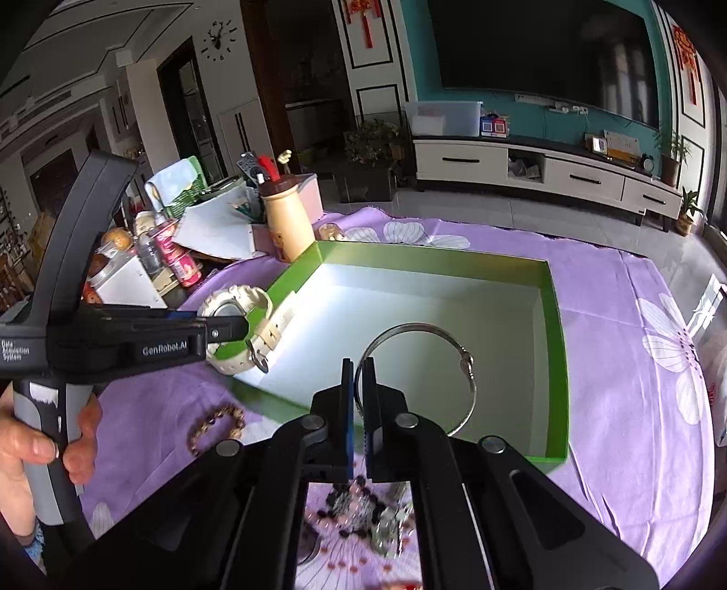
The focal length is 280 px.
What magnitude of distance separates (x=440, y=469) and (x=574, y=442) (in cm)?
21.4

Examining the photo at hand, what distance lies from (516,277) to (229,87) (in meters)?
3.078

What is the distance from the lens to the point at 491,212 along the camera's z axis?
143.7cm

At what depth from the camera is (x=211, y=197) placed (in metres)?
0.523

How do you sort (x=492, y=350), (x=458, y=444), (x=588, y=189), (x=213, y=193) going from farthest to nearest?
(x=588, y=189) > (x=213, y=193) > (x=492, y=350) > (x=458, y=444)

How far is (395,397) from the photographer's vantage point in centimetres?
9.4

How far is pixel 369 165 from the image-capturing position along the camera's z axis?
1.734 m

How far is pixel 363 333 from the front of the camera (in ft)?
1.012

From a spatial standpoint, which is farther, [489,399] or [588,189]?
[588,189]

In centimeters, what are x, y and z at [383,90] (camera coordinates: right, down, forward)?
(17.4, -148.5, 163.0)

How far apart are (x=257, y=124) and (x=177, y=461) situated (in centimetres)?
281.3

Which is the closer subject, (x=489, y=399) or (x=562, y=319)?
(x=489, y=399)

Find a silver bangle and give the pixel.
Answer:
(436,349)

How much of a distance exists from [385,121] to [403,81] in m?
0.360

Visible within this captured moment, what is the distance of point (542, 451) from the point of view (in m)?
0.143

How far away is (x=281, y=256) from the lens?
462mm

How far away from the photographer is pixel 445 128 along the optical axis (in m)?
1.461

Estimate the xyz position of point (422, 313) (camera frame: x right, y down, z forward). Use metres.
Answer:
(0.073, 0.021, 0.316)
